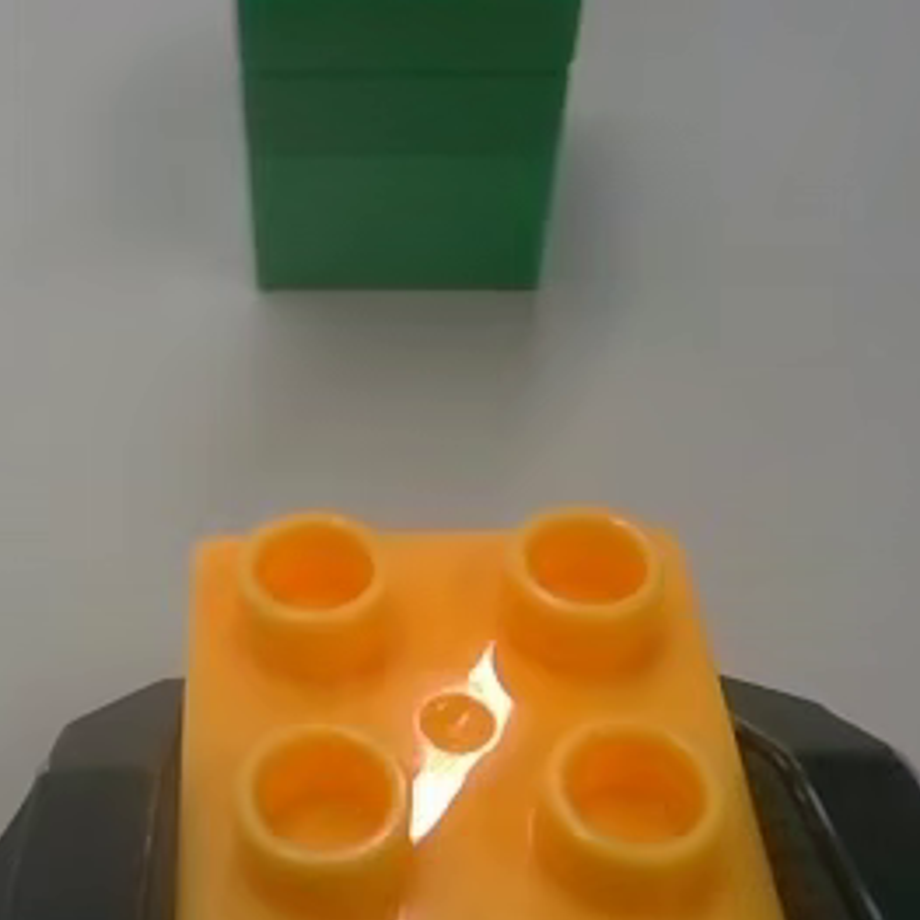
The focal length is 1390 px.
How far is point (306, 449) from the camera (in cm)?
14.4
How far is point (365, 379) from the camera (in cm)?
14.9
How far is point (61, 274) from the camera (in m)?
0.161
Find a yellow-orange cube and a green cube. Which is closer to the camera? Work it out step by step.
Yellow-orange cube: at (477, 855), depth ≈ 7.3 cm
Green cube: at (411, 26), depth ≈ 12.8 cm
Comparison: 7.3 < 12.8
Answer: yellow-orange cube
